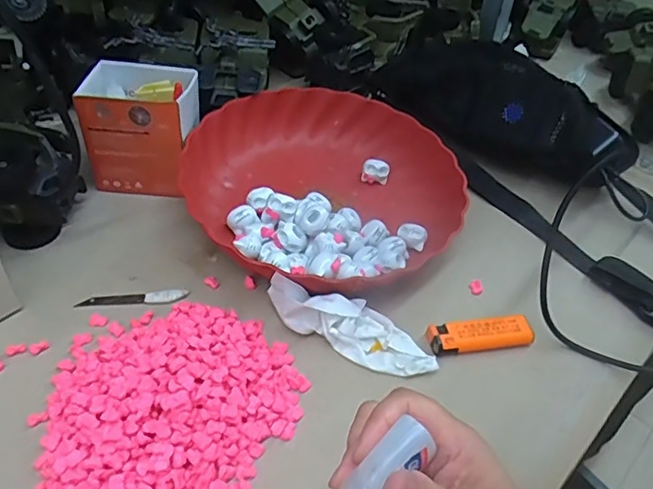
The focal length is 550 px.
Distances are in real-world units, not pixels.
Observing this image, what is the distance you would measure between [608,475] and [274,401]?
1178 mm

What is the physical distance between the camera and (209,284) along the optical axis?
0.448 metres

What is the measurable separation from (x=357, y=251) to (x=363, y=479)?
9.07 inches

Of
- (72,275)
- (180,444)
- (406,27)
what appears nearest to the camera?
(180,444)

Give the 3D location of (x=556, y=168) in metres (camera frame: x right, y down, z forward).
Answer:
(0.230, -0.076, 0.552)

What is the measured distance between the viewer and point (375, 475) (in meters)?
0.254

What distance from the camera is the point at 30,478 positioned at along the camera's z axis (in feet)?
1.061

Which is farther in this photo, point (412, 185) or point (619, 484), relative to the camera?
point (619, 484)

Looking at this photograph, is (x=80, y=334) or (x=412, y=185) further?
(x=412, y=185)

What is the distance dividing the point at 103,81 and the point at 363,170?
252mm

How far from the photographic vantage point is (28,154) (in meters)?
0.434

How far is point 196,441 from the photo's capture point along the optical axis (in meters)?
0.332

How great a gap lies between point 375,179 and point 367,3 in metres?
0.349

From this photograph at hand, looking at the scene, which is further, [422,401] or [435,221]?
[435,221]

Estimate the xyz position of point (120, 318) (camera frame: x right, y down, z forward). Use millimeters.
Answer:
(-154, 56, 413)

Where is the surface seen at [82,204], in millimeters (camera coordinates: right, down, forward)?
(-222, -36, 503)

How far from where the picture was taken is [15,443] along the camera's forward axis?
338mm

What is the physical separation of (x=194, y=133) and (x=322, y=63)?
0.716 feet

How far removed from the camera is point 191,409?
0.335 meters

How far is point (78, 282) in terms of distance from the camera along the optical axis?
1.430 ft

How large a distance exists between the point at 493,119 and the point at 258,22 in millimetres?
309

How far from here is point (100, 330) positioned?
15.87 inches

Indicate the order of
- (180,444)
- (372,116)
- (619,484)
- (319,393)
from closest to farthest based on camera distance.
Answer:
(180,444) → (319,393) → (372,116) → (619,484)
